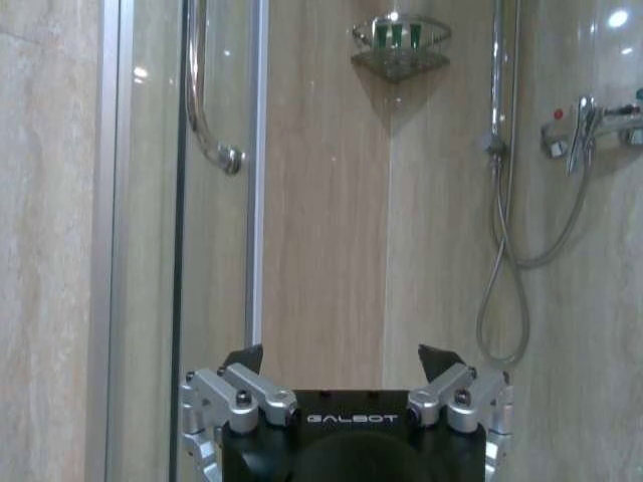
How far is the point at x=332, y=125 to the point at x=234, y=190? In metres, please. 0.355 m.
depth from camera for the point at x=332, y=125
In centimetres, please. 96.7 cm.
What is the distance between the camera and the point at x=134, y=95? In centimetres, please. 59.4 cm.
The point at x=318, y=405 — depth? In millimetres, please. 146 mm.
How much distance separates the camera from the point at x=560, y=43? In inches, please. 30.8 in.
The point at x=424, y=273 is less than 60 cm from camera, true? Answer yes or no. No.
